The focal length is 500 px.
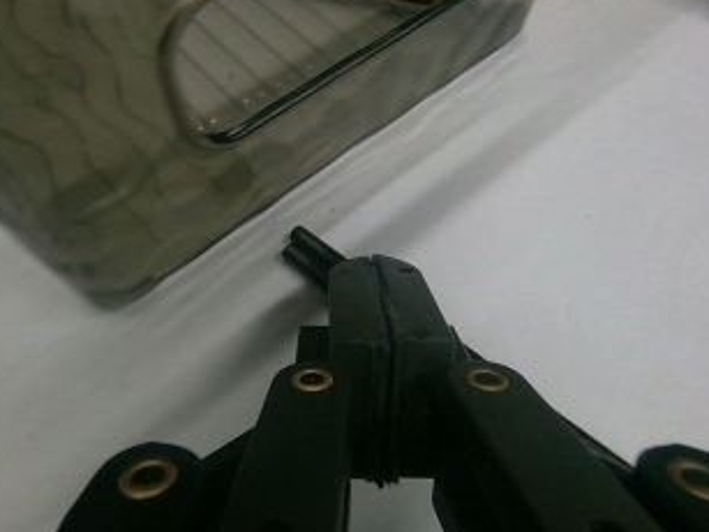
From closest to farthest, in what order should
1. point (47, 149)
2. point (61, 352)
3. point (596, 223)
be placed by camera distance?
1. point (47, 149)
2. point (61, 352)
3. point (596, 223)

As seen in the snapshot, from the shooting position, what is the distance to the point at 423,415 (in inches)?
2.98

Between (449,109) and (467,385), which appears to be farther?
(449,109)

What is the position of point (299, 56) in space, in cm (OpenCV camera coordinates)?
(-1.6, -6.1, 14.6)

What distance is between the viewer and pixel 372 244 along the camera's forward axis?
0.122 m

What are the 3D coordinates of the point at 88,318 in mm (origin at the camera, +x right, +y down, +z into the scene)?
(-60, 12, 109)

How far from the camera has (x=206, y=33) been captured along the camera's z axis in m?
0.148

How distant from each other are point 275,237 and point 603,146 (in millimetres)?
92

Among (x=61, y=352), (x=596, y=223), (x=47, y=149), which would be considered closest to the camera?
(x=47, y=149)

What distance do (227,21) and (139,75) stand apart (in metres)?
0.096

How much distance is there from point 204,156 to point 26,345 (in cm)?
6.1

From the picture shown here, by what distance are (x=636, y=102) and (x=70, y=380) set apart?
16.3cm

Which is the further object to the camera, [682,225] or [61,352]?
[682,225]

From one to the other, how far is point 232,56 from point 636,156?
11.6 centimetres

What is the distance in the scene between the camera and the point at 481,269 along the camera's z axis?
121 mm

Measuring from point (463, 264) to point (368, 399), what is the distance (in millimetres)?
55

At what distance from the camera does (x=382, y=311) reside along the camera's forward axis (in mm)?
83

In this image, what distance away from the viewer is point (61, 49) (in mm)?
58

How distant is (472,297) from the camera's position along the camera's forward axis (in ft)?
0.385

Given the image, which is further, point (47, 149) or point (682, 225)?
point (682, 225)

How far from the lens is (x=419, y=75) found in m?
0.128

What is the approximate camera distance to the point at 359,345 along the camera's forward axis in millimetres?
75

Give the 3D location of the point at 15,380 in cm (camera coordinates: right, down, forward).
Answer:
(-7.3, 2.5, 10.3)
